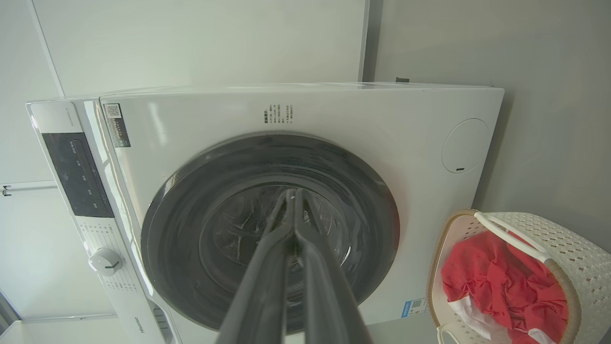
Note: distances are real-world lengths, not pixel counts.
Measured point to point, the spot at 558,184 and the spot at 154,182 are 73 cm apart.
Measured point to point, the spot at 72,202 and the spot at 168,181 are 24 cm apart.
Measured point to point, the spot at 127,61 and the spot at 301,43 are 69 cm apart.
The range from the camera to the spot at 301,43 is 97 cm.
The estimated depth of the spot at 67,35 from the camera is 83 cm.
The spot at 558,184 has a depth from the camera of 39 cm.
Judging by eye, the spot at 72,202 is 46 cm from the camera.
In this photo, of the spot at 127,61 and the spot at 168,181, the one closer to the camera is the spot at 168,181.
